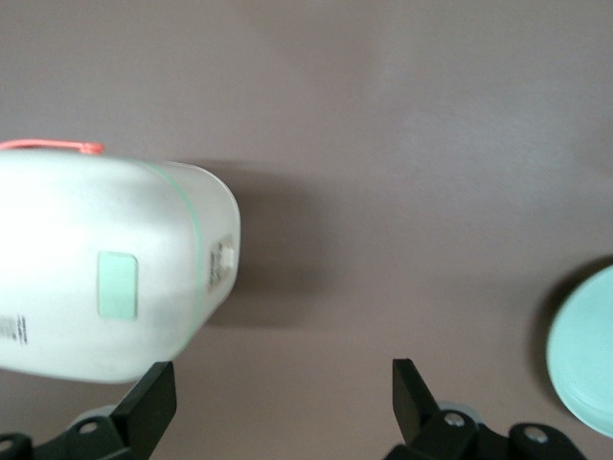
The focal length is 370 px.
TCP to the button along tool axis - 8.2cm
lateral correction for the button - 11.4cm left
distance from camera to the cooker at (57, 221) - 23.1cm
the cooker lateral position vs fingertips - 15.1cm left
the cooker up/down from approach axis (gripper frame) - 4.9cm up
